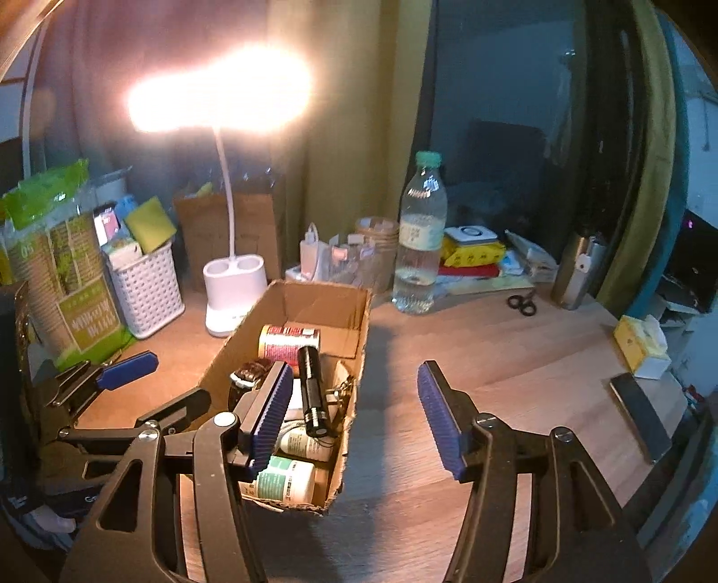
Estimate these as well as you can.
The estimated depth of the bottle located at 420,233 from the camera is 344 mm.
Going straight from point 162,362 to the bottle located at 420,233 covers 375 mm.
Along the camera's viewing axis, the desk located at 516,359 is 329 mm out.
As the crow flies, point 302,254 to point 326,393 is 250 mm.
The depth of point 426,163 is 310 mm.
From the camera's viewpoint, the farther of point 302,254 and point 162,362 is point 302,254.
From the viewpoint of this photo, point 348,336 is 354 mm away.
